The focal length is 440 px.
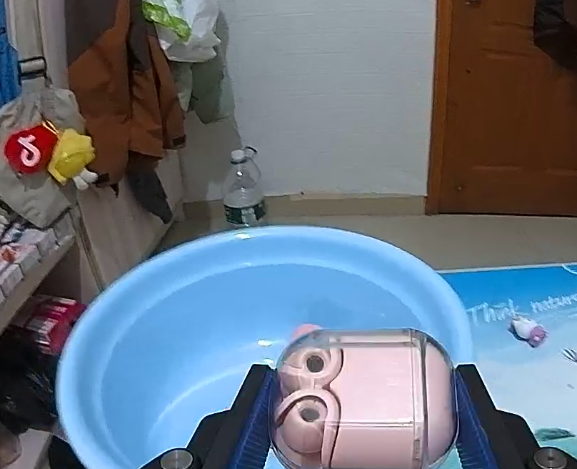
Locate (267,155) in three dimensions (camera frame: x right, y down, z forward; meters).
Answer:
(-0.089, -0.315, 1.744)

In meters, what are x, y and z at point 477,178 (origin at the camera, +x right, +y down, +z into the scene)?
(0.752, -0.235, 1.641)

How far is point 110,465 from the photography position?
0.593ft

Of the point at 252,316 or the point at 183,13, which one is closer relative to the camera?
the point at 252,316

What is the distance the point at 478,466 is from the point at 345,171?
1697 millimetres

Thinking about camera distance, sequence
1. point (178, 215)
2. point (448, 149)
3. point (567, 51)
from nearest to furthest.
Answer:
point (567, 51)
point (448, 149)
point (178, 215)

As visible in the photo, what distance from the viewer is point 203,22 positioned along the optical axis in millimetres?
1079

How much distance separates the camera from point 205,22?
1086 millimetres

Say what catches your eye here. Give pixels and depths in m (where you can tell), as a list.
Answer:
- wooden door (507, 28): 1.334 m
- pink earbud case (364, 403): 0.097 m
- blue basin (193, 300): 0.359 m
- water bottle (243, 192)

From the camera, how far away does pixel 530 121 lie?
4.873ft

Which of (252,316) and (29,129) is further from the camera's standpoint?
(29,129)

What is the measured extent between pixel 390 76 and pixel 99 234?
3.694 feet

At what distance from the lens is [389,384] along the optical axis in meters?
0.098

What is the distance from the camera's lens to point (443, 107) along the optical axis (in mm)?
1525

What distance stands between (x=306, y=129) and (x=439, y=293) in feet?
4.793

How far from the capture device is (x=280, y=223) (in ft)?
5.852

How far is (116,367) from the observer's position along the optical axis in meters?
0.289

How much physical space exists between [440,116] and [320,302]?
1.393 metres
